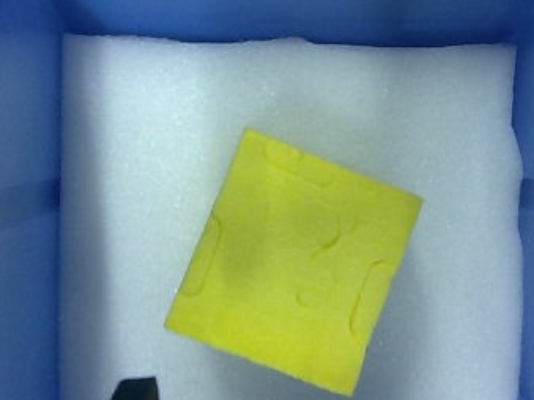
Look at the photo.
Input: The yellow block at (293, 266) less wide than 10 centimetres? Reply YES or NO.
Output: YES.
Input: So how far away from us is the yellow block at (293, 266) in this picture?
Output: About 213 millimetres.
